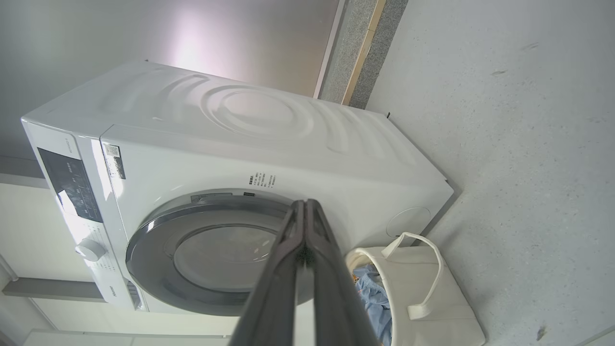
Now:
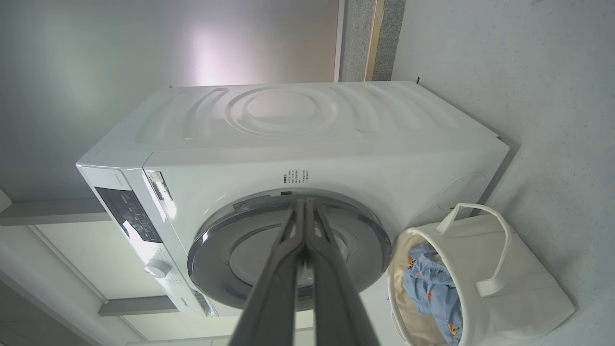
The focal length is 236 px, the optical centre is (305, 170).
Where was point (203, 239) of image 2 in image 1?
[150, 227]
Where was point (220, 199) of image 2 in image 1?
[178, 187]
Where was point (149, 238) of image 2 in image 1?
[87, 215]
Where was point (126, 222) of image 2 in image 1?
[63, 192]
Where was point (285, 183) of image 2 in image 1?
[250, 185]
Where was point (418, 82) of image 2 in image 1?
[388, 117]
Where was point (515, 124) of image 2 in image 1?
[462, 171]
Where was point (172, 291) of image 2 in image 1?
[101, 278]
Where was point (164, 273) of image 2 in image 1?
[97, 256]
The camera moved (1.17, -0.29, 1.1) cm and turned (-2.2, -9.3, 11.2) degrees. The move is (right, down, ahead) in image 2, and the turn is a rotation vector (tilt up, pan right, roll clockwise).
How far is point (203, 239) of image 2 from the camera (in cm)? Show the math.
In image 1: (150, 227)
Lens distortion: small
Corrected for the turn = (150, 227) rotated by (2.2, 9.3, -11.2) degrees = (212, 236)
Shift in x = 212 − 203 = 9 px, too small to triangulate
Depth ≈ 47.9 cm
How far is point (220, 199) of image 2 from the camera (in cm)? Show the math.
In image 1: (178, 187)
Lens distortion: small
Corrected for the turn = (178, 187) rotated by (2.2, 9.3, -11.2) degrees = (228, 196)
Shift in x = 228 − 220 = 8 px, too small to triangulate
Depth ≈ 45.8 cm
